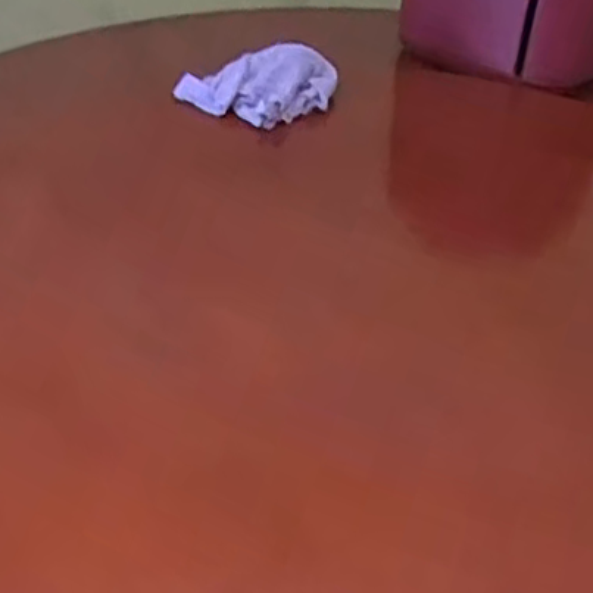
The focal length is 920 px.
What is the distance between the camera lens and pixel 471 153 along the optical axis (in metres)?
1.06

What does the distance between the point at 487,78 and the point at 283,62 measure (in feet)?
0.79

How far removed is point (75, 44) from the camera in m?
1.22

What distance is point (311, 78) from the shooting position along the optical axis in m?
1.00

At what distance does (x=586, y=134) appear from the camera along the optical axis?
1.04 meters

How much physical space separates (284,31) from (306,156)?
28.6 cm

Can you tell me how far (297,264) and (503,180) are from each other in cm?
37.5

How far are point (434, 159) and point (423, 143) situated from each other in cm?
2.4

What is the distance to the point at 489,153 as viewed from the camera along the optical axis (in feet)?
3.45

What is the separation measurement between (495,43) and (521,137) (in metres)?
0.35

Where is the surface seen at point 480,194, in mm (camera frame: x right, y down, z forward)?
(214, -120, 1087)

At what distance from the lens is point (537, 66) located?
114.9 cm

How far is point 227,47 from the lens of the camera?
119.9cm

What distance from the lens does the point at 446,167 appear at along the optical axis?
1.08 m

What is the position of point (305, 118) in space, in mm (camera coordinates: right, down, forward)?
(10, -196, 1004)

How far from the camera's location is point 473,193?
1.08 m

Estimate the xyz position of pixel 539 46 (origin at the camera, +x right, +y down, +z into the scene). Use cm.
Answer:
(29.3, -30.3, 111.1)

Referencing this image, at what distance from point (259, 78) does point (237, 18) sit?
304 mm
